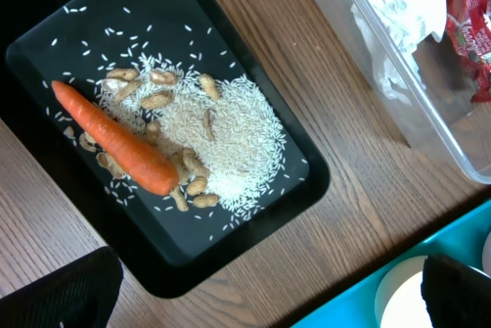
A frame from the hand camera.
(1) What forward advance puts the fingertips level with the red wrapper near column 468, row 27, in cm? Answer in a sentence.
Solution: To be level with the red wrapper near column 468, row 27, the gripper must still advance 20.1 cm.
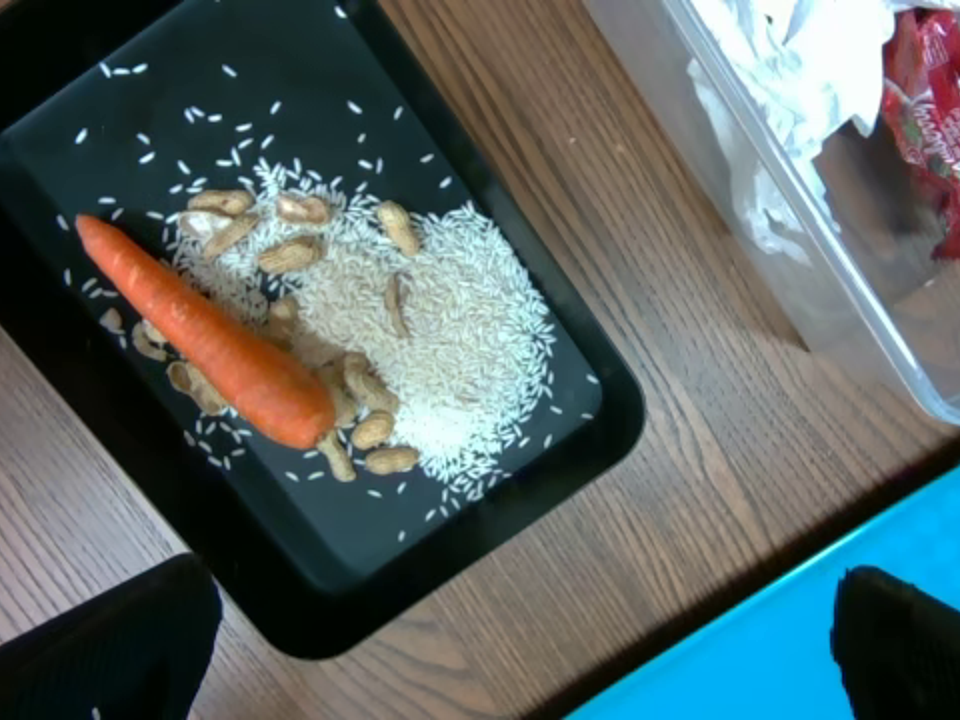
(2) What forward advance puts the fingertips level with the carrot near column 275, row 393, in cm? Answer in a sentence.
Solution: To be level with the carrot near column 275, row 393, the gripper must still advance 15.9 cm.
